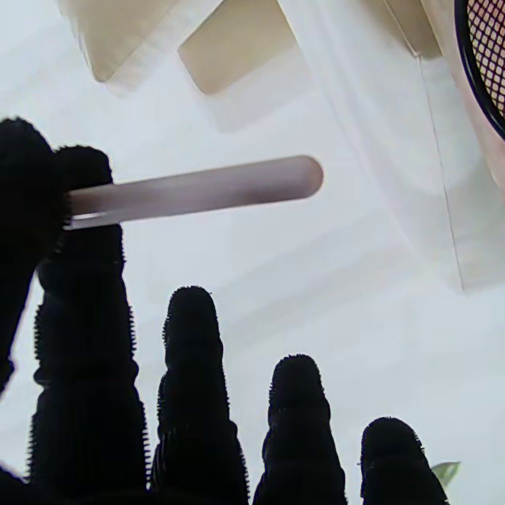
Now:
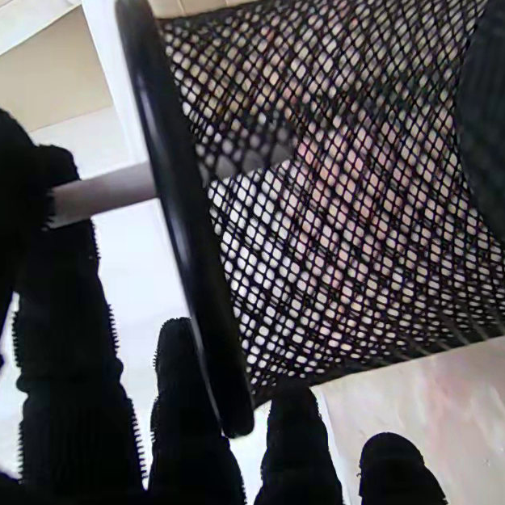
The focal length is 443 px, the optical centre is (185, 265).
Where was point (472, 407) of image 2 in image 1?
out of view
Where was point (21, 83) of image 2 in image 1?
[218, 43]
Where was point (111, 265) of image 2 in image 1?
hidden
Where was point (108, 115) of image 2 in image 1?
[293, 51]
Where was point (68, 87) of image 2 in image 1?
[256, 36]
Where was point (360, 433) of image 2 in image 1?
out of view
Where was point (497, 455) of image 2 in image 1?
out of view
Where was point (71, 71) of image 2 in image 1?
[257, 21]
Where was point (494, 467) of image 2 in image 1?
out of view
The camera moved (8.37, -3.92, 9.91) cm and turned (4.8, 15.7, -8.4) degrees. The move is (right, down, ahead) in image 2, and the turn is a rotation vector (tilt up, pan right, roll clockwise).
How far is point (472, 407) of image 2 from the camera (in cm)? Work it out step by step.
Match in image 1: out of view, so can't triangulate
Depth: about 18.7 cm
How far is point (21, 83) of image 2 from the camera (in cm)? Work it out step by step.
Match in image 1: (218, 43)
Lens distortion: small
Corrected for the turn = (218, 43) rotated by (-4.8, -15.7, 8.4) degrees = (126, 84)
Parallax in x = 126 - 21 = 105 px
Pixels from centre = 126 - 185 = -59 px
Depth = (focal length * move right - pixels from centre * move ahead) / parallax = (443 * 8.37 - (-59) * 9.91) / 105 = (3707.91 - (-584.69)) / 105 = 4292.6 / 105 = 40.9 cm
